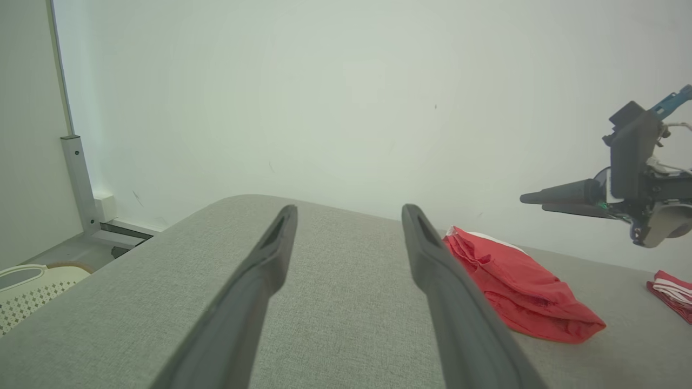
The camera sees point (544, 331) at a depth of 291 mm.
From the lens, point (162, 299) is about 289 mm away.
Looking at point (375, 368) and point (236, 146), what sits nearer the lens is point (375, 368).
